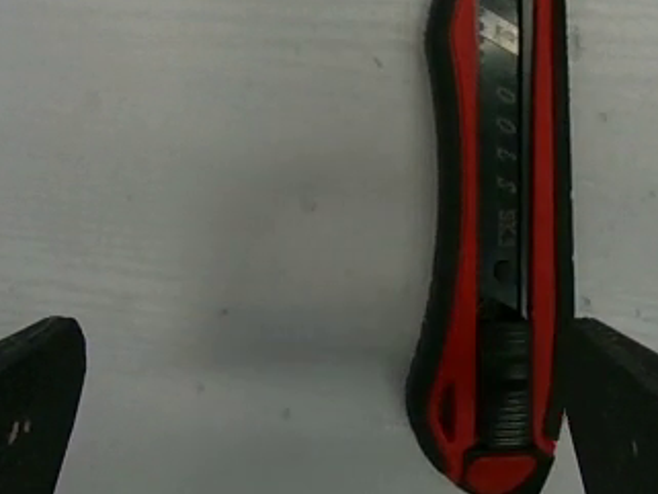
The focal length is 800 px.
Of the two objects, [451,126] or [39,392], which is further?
[451,126]

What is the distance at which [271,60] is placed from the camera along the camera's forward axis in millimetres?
198

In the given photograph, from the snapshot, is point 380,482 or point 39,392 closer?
point 39,392

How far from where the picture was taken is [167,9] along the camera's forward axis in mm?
197

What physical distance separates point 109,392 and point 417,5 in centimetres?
12.7

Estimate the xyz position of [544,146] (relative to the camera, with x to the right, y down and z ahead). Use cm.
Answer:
(5.0, -2.3, 18.6)

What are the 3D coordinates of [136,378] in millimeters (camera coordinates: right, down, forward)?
(-50, 34, 211)

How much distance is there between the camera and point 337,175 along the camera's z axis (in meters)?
0.20

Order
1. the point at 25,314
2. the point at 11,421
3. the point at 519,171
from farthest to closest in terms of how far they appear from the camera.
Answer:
the point at 25,314
the point at 519,171
the point at 11,421

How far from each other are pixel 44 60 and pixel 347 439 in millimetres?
124

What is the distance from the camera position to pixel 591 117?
19.9cm

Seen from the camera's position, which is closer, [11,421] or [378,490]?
[11,421]

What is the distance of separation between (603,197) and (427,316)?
55mm

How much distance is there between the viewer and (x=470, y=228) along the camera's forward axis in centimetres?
18.9

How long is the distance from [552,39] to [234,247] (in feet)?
0.30

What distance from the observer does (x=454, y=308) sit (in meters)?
0.19

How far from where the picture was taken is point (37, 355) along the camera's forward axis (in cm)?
13.1

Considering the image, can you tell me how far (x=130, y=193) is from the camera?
0.20 m

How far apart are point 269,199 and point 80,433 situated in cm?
8.0

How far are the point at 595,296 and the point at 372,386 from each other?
0.205 feet

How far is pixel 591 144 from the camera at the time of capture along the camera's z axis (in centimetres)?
20.0

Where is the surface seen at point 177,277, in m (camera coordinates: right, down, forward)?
(-0.039, 0.008, 0.207)

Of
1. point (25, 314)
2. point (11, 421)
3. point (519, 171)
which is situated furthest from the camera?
point (25, 314)
